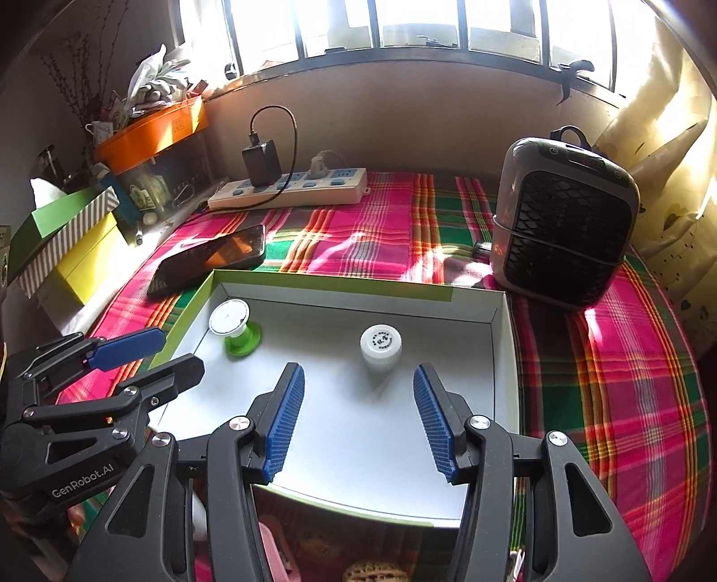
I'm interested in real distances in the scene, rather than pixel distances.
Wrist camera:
The spot at pixel (x=553, y=143) and the spot at pixel (x=193, y=169): distance?
Answer: approximately 0.610 metres
Between the spot at pixel (x=572, y=404) and the spot at pixel (x=144, y=268), what's the distance?
Answer: approximately 0.519 metres
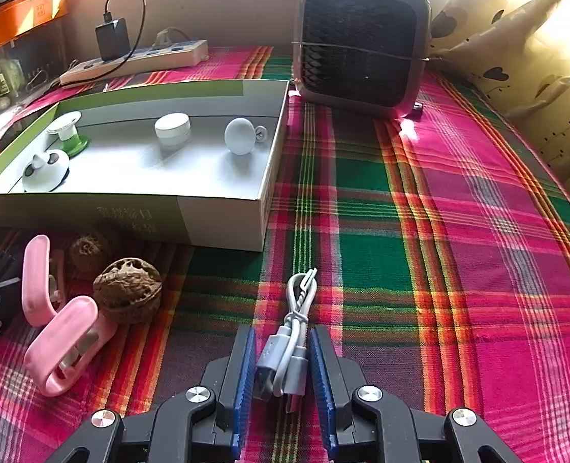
The spot at pixel (x=292, y=377) and the spot at pixel (x=298, y=254): distance?
Answer: approximately 0.067 metres
Between the spot at pixel (x=33, y=384) and the spot at pixel (x=448, y=372), what's the distance?
Answer: approximately 0.194 metres
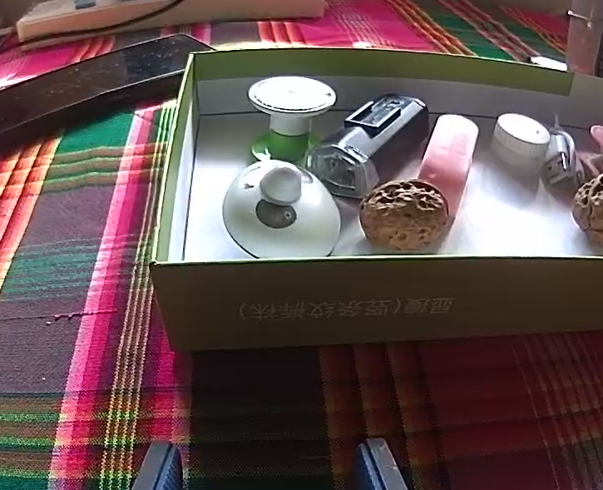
The spot at pixel (x=552, y=81) and the spot at pixel (x=142, y=39): distance?
Answer: approximately 0.287 metres
Between the spot at pixel (x=536, y=136) and the spot at pixel (x=426, y=458), what's the distance?
Answer: approximately 0.161 metres
